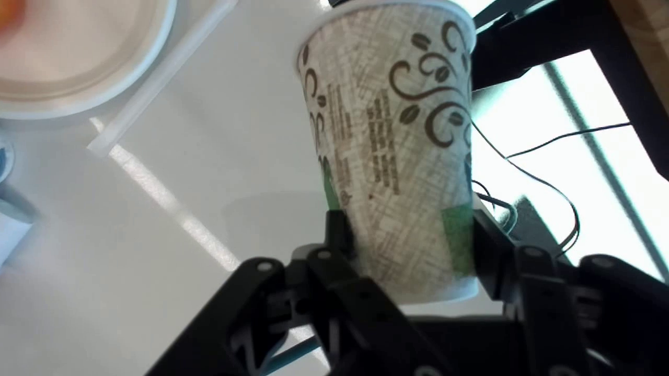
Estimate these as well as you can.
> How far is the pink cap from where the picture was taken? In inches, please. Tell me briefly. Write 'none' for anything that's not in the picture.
none
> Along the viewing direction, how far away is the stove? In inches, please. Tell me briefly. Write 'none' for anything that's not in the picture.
none
> From the camera, how far is the spot at x=199, y=223? In inches, please. Tell me briefly.
The depth is 13.5 inches.
